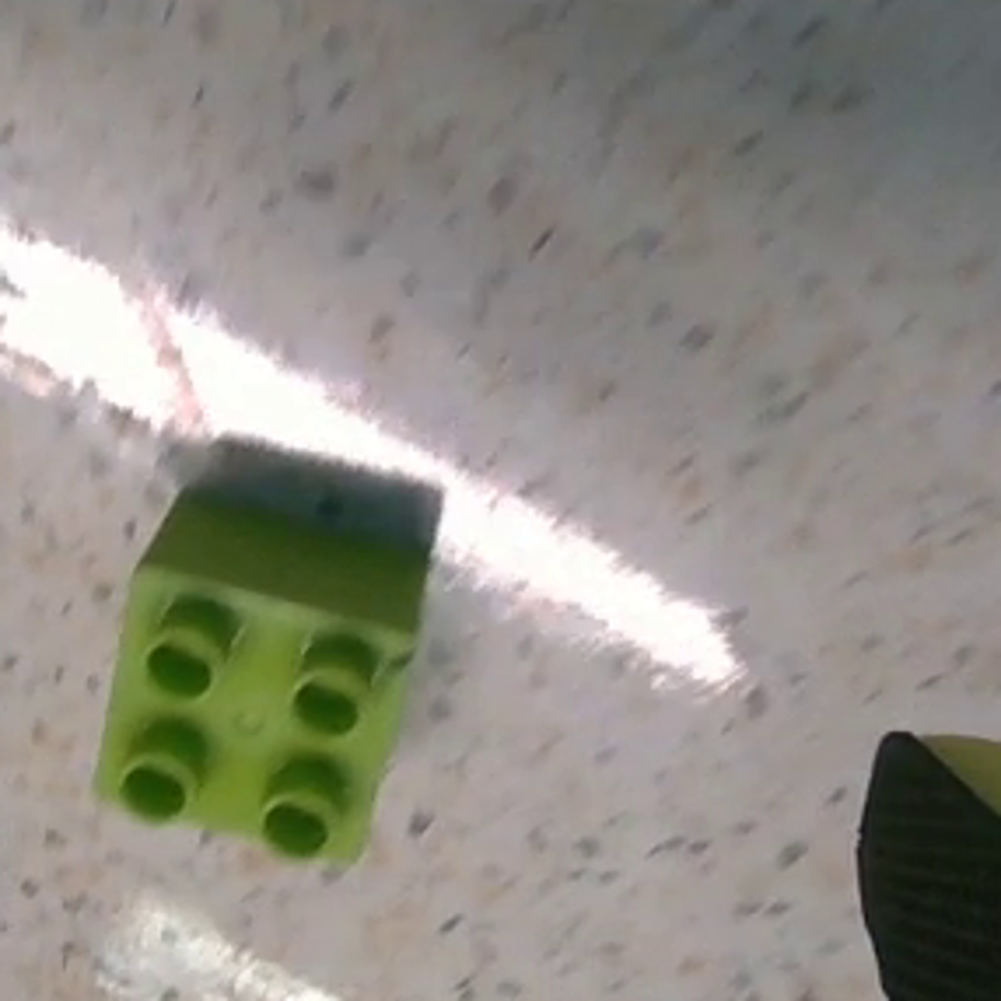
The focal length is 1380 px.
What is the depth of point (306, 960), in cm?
18.4
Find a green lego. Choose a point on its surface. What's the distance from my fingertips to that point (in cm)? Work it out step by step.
Where the fingertips would meet: at (424, 806), depth ≈ 9.3 cm
Green lego: at (271, 673), depth ≈ 14.8 cm
Ahead = object depth − fingertip depth = 14.8 − 9.3 = 5.5 cm
Right of the fingertips ≈ -1.6 cm
Down from the fingertips ≈ 0.6 cm
Total distance = √(ahead² + right² + down²) = √(5.5² + (-1.6)² + 0.6²) = 5.8 cm
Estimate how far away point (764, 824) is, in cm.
17.0
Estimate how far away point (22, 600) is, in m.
0.172
